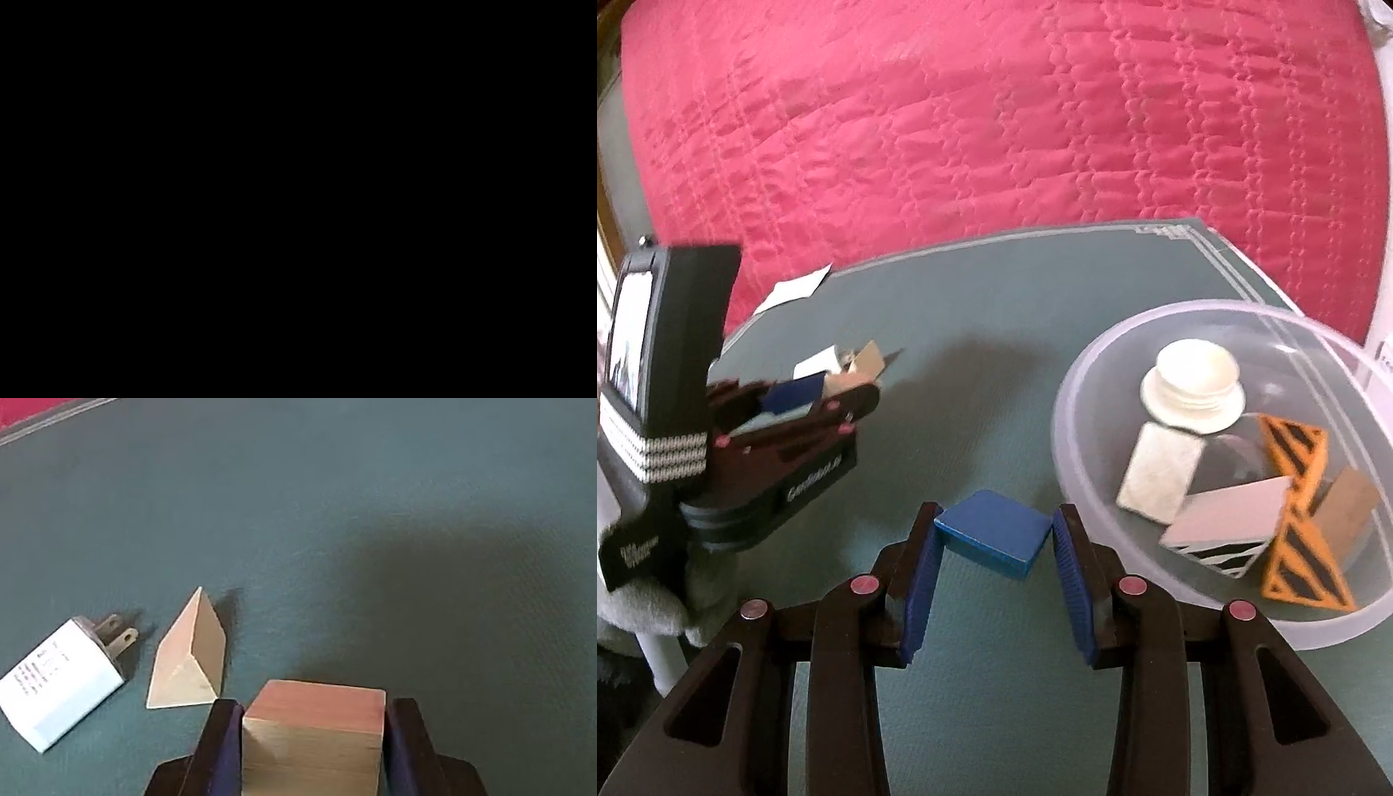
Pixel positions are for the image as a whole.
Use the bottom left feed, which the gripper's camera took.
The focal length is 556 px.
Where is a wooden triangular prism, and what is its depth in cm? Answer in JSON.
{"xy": [191, 654], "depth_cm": 17.1}
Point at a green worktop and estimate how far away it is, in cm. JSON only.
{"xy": [497, 496], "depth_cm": 23.8}
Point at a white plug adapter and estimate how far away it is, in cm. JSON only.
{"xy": [60, 685], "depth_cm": 17.2}
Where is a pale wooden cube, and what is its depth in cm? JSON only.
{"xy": [310, 759], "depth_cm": 11.1}
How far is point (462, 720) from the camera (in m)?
0.160
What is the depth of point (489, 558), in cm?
21.0
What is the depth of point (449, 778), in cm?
9.5
